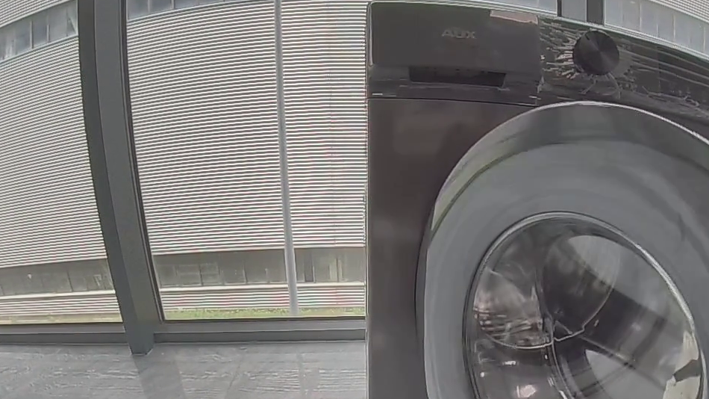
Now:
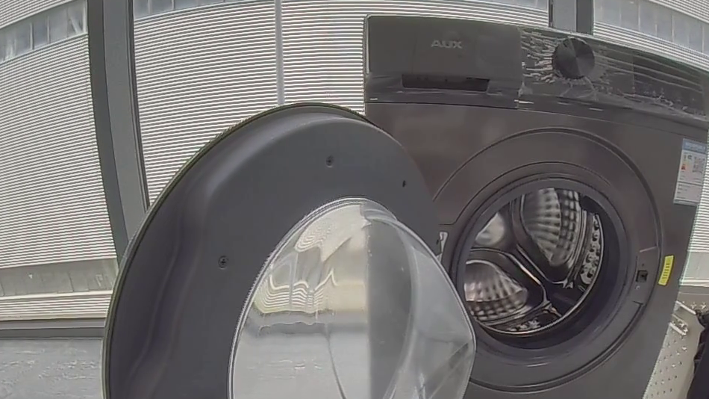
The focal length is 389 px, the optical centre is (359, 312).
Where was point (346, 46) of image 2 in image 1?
[347, 46]
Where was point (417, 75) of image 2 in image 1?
[426, 68]
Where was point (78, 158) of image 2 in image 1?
[72, 160]
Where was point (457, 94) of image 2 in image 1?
[469, 89]
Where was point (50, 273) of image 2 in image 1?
[43, 277]
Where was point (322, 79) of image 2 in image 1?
[323, 76]
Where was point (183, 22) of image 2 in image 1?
[180, 22]
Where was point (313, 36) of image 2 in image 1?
[312, 36]
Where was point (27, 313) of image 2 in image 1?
[21, 318]
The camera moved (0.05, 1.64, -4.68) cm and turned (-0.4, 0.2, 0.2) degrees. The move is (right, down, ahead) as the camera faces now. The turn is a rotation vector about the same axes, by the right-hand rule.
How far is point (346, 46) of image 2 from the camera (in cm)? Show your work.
In image 1: (347, 46)
Lens distortion: too large to triangulate
Depth by eye ≈ 106.9 cm
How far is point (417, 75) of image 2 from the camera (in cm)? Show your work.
In image 1: (426, 68)
Lens distortion: too large to triangulate
Depth by eye ≈ 46.4 cm
